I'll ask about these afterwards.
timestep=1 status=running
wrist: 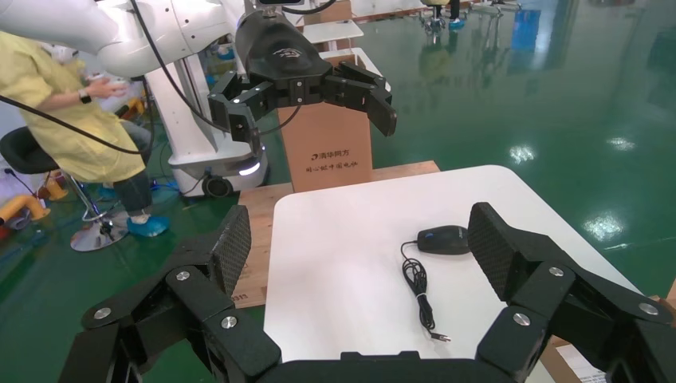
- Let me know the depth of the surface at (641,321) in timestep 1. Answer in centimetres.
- 8.3 centimetres
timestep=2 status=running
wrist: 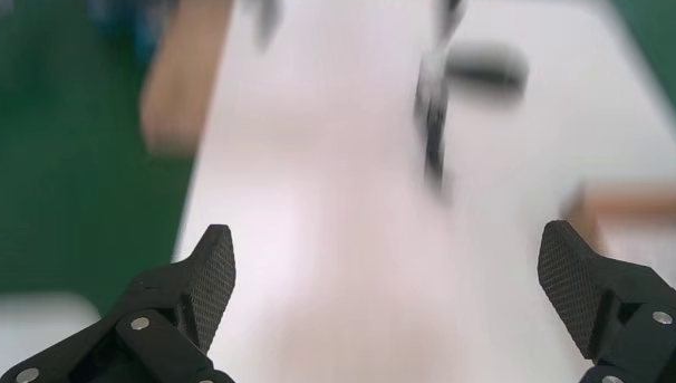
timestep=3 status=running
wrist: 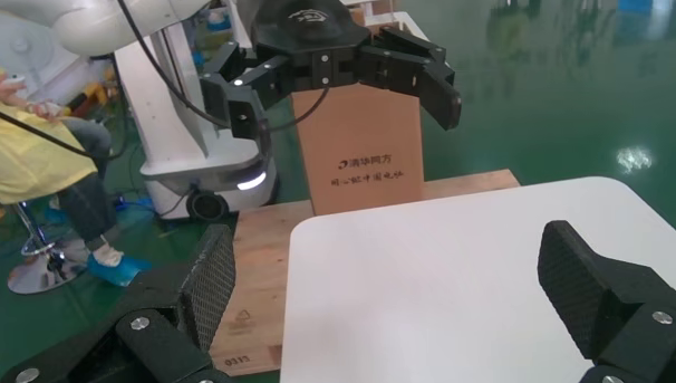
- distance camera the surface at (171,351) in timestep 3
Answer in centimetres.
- 9.1 centimetres
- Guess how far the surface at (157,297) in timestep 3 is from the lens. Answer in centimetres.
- 11.0 centimetres
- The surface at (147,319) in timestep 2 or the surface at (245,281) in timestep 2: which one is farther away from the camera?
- the surface at (245,281) in timestep 2
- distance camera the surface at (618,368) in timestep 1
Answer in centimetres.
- 8.7 centimetres
